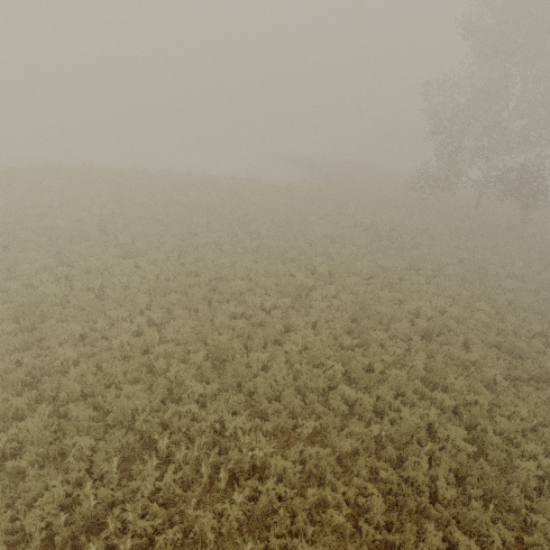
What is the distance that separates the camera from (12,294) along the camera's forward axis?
1239 cm

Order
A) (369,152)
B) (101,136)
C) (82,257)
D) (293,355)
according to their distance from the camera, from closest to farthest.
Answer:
(293,355), (82,257), (101,136), (369,152)

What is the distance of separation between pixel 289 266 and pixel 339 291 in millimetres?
2793

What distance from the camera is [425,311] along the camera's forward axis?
14.5 m

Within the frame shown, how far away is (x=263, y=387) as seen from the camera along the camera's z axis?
9.43 meters

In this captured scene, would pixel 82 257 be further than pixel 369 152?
No

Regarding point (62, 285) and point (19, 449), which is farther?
point (62, 285)

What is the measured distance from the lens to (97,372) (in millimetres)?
10025

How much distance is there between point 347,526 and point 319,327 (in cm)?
669

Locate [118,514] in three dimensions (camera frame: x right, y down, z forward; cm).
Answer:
(-276, 427, 646)

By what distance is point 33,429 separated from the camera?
763 centimetres

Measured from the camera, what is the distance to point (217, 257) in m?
16.2

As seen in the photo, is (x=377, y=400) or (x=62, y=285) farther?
(x=62, y=285)

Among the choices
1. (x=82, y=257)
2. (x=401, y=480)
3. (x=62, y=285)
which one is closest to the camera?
(x=401, y=480)

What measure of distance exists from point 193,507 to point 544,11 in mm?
33575

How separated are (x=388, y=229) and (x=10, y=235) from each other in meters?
20.0

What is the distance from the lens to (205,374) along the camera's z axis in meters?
10.0

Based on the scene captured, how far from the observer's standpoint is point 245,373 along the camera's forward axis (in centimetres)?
982

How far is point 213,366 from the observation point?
35.2ft

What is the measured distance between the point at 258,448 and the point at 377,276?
11.5m

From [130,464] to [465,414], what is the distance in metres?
8.55
